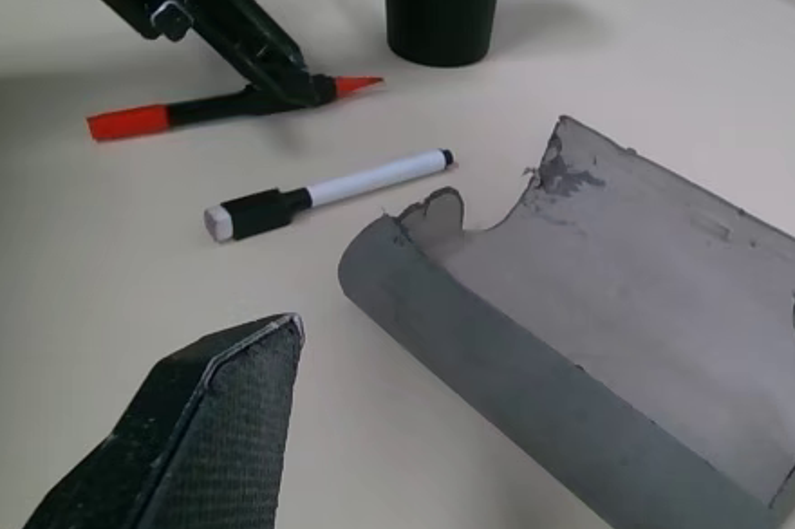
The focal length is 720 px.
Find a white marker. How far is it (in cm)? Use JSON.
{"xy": [241, 219], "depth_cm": 26.5}
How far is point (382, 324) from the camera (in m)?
0.237
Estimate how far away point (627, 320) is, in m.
0.253
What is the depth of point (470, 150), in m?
0.335
